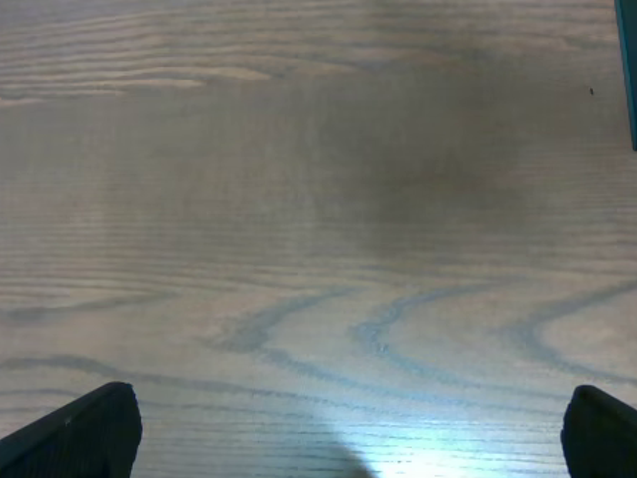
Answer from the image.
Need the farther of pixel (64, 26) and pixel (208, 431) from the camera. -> Pixel (64, 26).
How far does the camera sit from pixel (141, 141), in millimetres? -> Approx. 409mm.
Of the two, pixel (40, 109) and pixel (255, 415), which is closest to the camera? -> Pixel (255, 415).
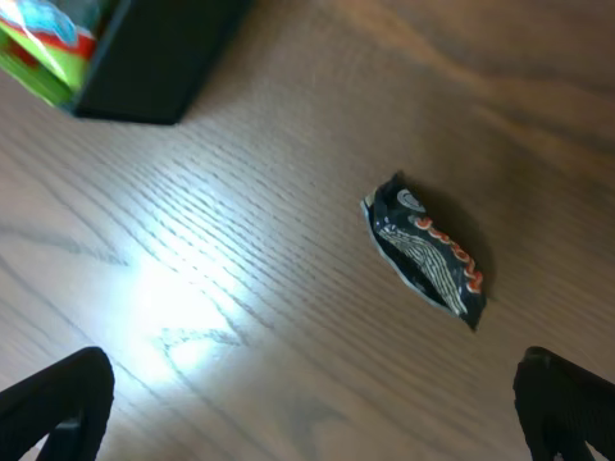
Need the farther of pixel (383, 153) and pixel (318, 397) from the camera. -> Pixel (318, 397).
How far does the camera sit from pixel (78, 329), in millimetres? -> Approx. 272mm.
